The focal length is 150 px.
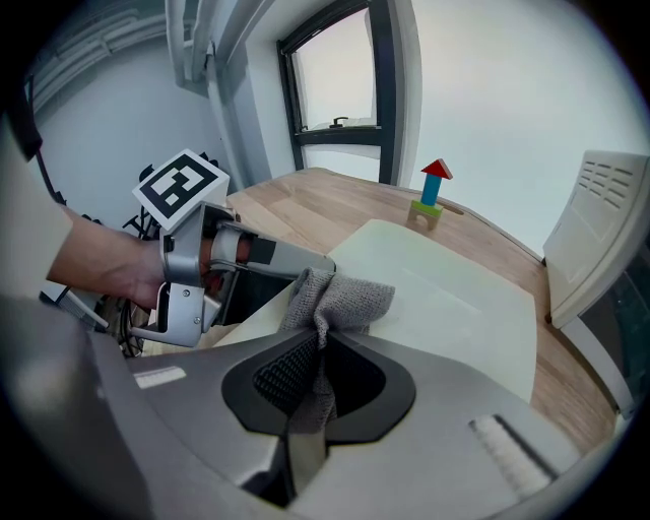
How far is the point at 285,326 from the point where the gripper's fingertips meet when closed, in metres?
0.023

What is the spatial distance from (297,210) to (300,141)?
1.134 metres

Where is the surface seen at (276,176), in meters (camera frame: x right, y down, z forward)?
(-0.427, -0.705, 1.234)

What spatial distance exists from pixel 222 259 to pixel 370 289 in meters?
0.117

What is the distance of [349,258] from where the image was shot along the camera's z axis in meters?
0.164

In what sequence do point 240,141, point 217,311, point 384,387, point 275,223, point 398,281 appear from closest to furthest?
1. point 384,387
2. point 217,311
3. point 398,281
4. point 275,223
5. point 240,141

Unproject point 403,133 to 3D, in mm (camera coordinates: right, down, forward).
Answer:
(387, -603, 586)

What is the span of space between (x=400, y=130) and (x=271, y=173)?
41.11 inches

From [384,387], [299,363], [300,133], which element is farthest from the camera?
[300,133]

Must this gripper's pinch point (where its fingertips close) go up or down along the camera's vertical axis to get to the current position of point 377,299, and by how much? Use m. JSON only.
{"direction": "up", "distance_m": 0.020}

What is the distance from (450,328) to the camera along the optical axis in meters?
0.096

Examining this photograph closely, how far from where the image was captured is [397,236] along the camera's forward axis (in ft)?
0.586

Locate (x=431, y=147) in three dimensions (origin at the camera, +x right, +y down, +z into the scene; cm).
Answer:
(49.9, -50.9, 54.5)

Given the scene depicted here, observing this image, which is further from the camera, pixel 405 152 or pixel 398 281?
pixel 405 152

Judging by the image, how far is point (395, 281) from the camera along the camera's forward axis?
13.6 centimetres

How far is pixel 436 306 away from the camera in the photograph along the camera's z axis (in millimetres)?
112

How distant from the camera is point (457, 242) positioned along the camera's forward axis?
247mm

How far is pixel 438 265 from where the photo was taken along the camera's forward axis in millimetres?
140

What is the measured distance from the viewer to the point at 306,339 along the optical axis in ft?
0.283

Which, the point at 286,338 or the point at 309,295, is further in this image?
the point at 309,295

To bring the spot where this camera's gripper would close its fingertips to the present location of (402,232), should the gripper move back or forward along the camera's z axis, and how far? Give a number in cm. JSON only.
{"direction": "forward", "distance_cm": 7.6}

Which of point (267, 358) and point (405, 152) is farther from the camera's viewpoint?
point (405, 152)

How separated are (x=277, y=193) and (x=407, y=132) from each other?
0.701 meters

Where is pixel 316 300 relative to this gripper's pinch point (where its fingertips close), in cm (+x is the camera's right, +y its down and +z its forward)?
(0.0, -2.0, 0.5)

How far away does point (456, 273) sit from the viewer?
0.426 ft

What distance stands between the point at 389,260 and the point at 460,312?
85mm

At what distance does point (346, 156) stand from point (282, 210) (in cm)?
77.5
